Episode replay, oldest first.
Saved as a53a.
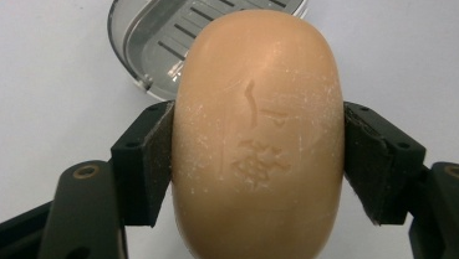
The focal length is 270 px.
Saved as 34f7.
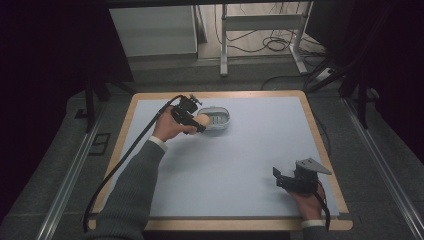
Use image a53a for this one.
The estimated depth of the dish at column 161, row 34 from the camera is 17.4 centimeters.
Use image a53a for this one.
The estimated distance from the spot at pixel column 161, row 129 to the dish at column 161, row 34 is 10.9 centimeters.
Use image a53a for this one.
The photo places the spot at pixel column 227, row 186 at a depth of 7.9 centimeters.
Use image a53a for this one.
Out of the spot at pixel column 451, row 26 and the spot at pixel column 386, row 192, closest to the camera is the spot at pixel column 386, row 192.
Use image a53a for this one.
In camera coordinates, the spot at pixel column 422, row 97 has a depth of 19.9 centimeters.
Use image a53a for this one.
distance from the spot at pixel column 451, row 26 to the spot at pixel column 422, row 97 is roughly 6.7 centimeters
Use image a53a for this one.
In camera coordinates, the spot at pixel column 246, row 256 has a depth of 8.1 centimeters.
